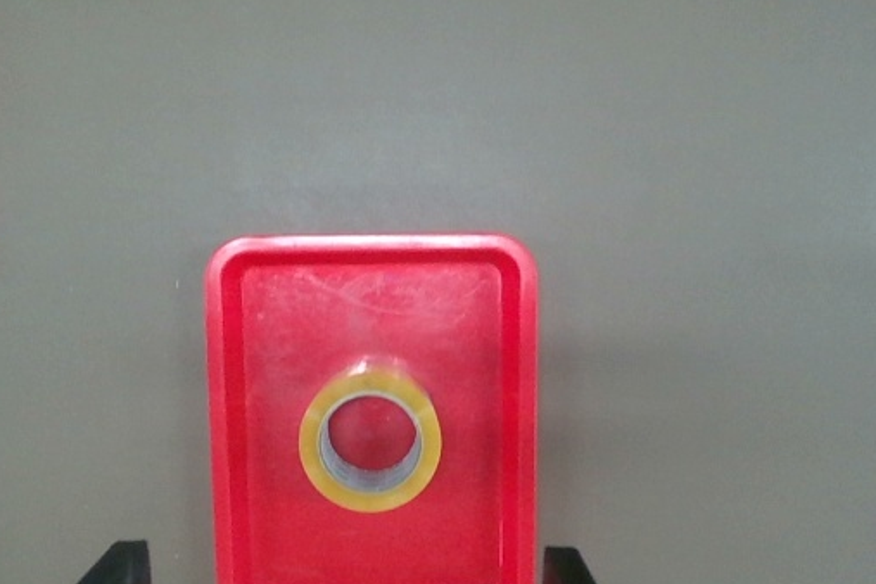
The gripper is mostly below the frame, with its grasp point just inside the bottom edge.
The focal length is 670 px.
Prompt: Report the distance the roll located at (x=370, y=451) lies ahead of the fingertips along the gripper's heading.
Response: 40.2 centimetres

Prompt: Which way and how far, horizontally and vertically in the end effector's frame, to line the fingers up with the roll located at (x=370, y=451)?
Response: 0.8 centimetres to the left, 10.2 centimetres down

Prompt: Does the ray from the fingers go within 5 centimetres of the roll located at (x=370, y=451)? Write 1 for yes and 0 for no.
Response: 0

